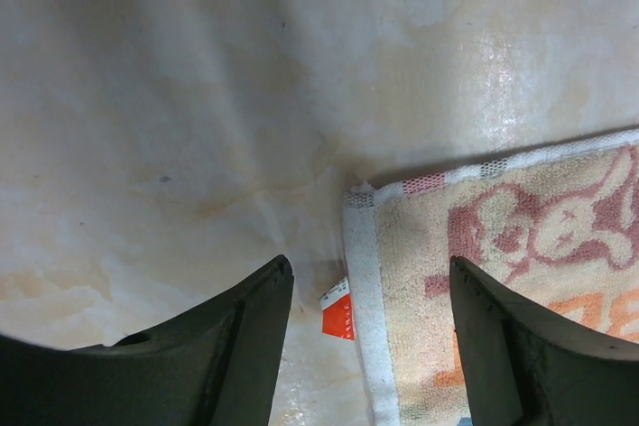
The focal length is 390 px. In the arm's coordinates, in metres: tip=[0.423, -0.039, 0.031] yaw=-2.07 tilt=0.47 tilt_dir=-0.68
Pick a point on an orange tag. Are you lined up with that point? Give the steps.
Orange tag: at (339, 314)
Where the gripper would land: (367, 248)
Offset right in the image ~ -0.013 m
Offset up in the image ~ -0.031 m
Image right, in the arm's axes = (cos(yaw), sin(yaw)) = (cos(-2.07), sin(-2.07)) = (-0.479, -0.878)
Image up, in the arm's axes = (-sin(yaw), cos(yaw)) = (0.878, -0.479)
Move = offset right * image right + offset up * image up = -0.013 * (-0.479, -0.878) + (-0.031) * (0.878, -0.479) = (-0.021, 0.026) m
New position = tip + move = (0.423, -0.039) + (-0.021, 0.026) = (0.402, -0.013) m
Distance to move = sqrt((-0.021)**2 + 0.026**2) = 0.033 m
Lined up (within 0.02 m)? 0.033 >= 0.02, so no
